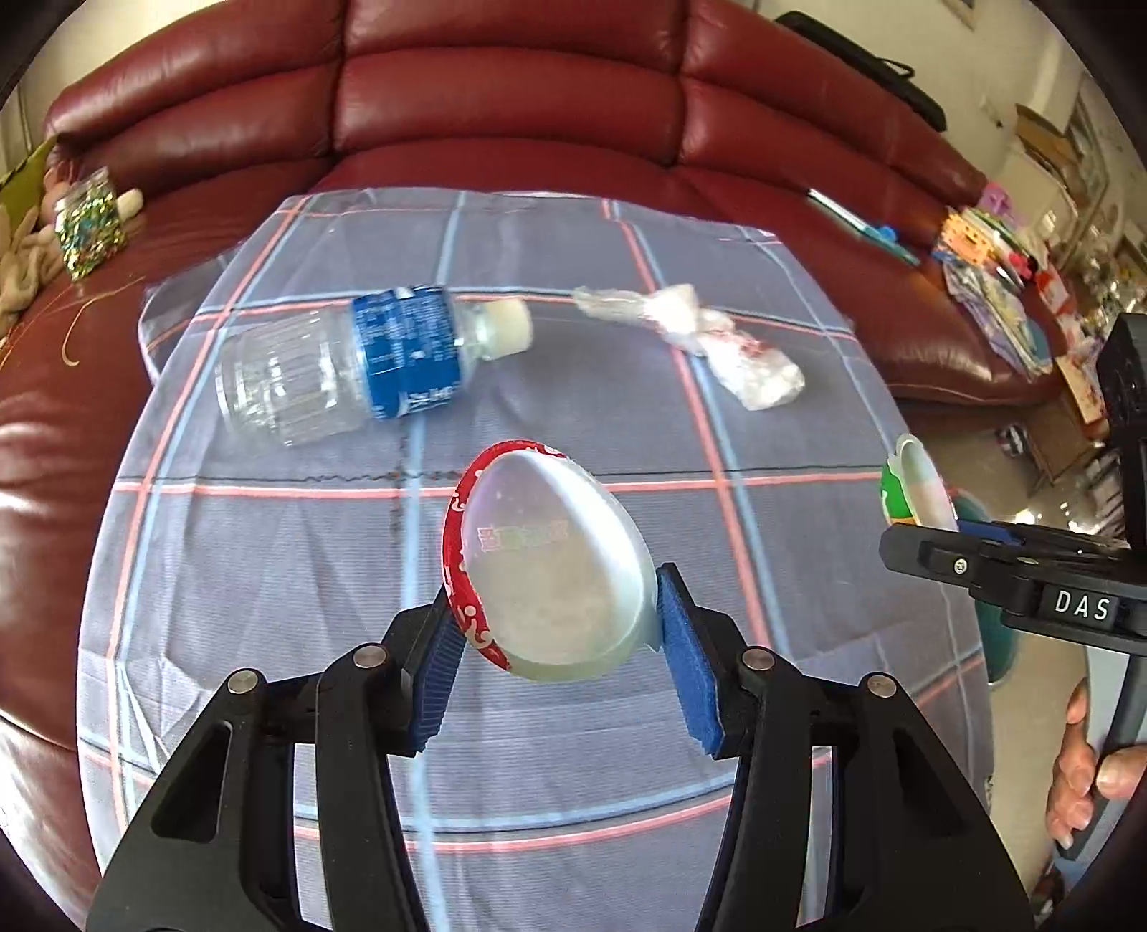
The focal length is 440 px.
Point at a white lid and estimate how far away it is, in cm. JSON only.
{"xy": [511, 328], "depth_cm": 21.7}
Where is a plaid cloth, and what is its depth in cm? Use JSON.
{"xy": [567, 804], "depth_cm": 13.8}
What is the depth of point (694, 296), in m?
0.26
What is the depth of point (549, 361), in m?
0.26
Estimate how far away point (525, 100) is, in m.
0.61
